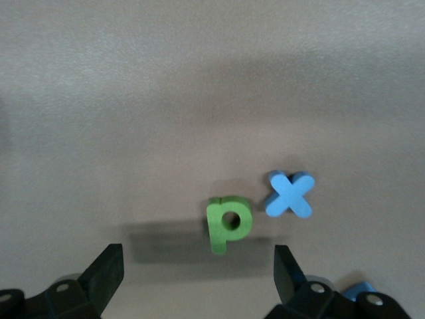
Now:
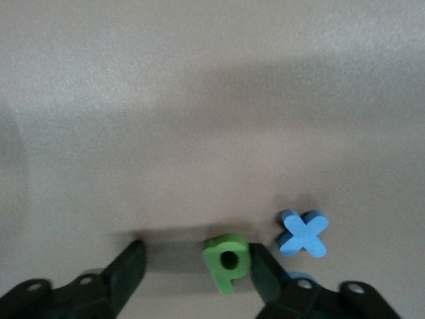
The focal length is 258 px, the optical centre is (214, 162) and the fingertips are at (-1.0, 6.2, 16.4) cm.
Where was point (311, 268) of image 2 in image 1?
[295, 229]
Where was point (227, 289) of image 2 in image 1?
[220, 248]
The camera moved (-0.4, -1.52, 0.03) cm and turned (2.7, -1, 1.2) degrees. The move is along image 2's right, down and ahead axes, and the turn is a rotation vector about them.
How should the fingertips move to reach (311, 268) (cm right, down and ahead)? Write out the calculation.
In image 1: (295, 229)
Lens distortion: small
Corrected for the turn = (295, 229) rotated by (-2.7, 1, -1.2) degrees = (303, 241)
Shift in y = 241 − 268 = -27 px
Pixels from centre = 241 − 162 = 79 px
Depth = (focal length × move down − pixels from centre × move ahead) ÷ shift = (258 × (-1.52) − 79 × 0.03) ÷ (-27) = (-392.16 − 2.37) ÷ (-27) = -394.53 ÷ (-27) = 14.6 cm
Right of the camera = (x − centre x) × depth ÷ focal length = (311 − 214) × 14.6 ÷ 258 = 5.5 cm
Down from the camera = (y − centre y) × depth ÷ focal length = (268 − 162) × 14.6 ÷ 258 = 6.0 cm
Offset = (right, down, depth) − fingertips = (5.5, 6.0, 14.6) − (-1.0, 6.2, 16.4) = (6.5, -0.2, -1.8) cm
Between the fingers? no
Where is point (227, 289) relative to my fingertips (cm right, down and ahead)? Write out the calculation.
In image 1: (220, 248)
Lens distortion: small
Corrected for the turn = (220, 248) rotated by (-2.7, 1, -1.2) degrees = (227, 262)
Shift in y = 262 − 289 = -27 px
Pixels from centre = 262 − 162 = 100 px
Depth = (focal length × move down − pixels from centre × move ahead) ÷ shift = (258 × (-1.52) − 100 × 0.03) ÷ (-27) = (-392.16 − 3) ÷ (-27) = -395.16 ÷ (-27) = 14.6 cm
Right of the camera = (x − centre x) × depth ÷ focal length = (227 − 214) × 14.6 ÷ 258 = 0.7 cm
Down from the camera = (y − centre y) × depth ÷ focal length = (289 − 162) × 14.6 ÷ 258 = 7.2 cm
Offset = (right, down, depth) − fingertips = (0.7, 7.2, 14.6) − (-1.0, 6.2, 16.4) = (1.7, 1.0, -1.8) cm
Between the fingers? yes
